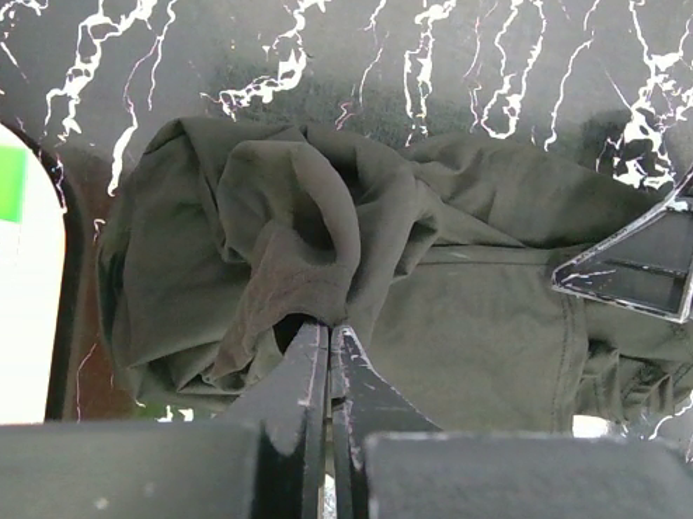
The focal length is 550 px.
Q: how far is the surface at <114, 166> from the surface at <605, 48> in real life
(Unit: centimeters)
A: I'd say 34.7 cm.
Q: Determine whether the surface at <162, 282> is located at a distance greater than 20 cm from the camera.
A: Yes
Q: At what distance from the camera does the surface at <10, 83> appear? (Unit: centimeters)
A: I'd estimate 36.3 cm.
